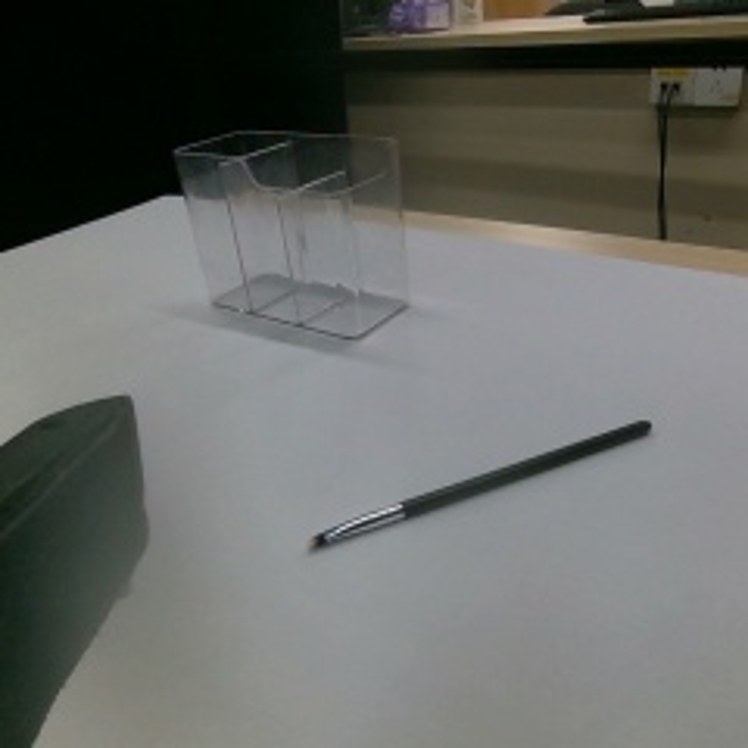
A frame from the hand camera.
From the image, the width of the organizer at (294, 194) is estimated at 131 mm.
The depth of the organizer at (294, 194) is 356 mm.
